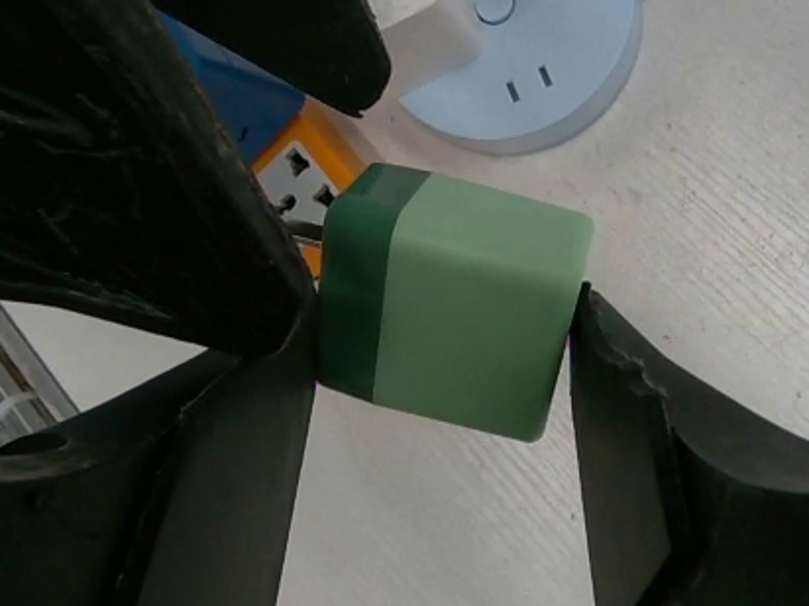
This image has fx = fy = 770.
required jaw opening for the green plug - 43mm
